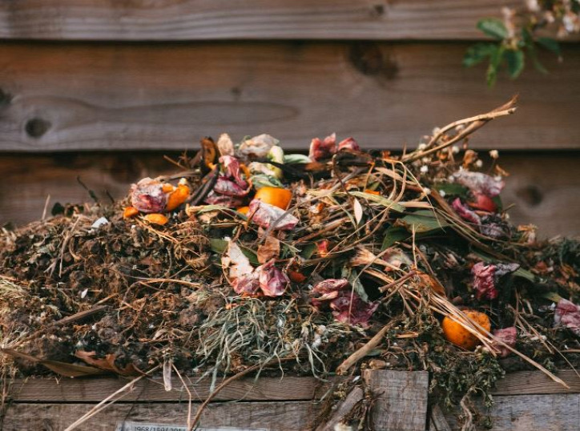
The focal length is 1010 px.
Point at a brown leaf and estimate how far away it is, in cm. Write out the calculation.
Pixel: (106, 363)
Endpoints: (74, 352), (138, 373)
Size in pixels = sqrt((138 - 74)^2 + (373 - 352)^2) = 67 px
True size: about 8.8 cm
Depth = focal length * true size / size in pixels = 1010 * 8.8 / 67 = 132.7 cm
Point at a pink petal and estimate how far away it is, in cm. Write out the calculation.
Pixel: (479, 183)
Endpoints: (453, 175), (501, 188)
Size in pixels = sqrt((501 - 453)^2 + (188 - 175)^2) = 50 px
True size: about 8.3 cm
Depth = focal length * true size / size in pixels = 1010 * 8.3 / 50 = 167.7 cm
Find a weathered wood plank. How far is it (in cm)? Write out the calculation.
Pixel: (162, 395)
Endpoints: (10, 390), (328, 388)
Size in pixels = sqrt((328 - 10)^2 + (390 - 388)^2) = 318 px
True size: about 41.9 cm
Depth = focal length * true size / size in pixels = 1010 * 41.9 / 318 = 133.1 cm
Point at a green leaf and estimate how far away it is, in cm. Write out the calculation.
Pixel: (379, 200)
Endpoints: (350, 191), (404, 208)
Size in pixels = sqrt((404 - 350)^2 + (208 - 191)^2) = 57 px
True size: about 8.5 cm
Depth = focal length * true size / size in pixels = 1010 * 8.5 / 57 = 150.6 cm
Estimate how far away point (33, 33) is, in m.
1.83
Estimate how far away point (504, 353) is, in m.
1.39
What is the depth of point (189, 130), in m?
1.90
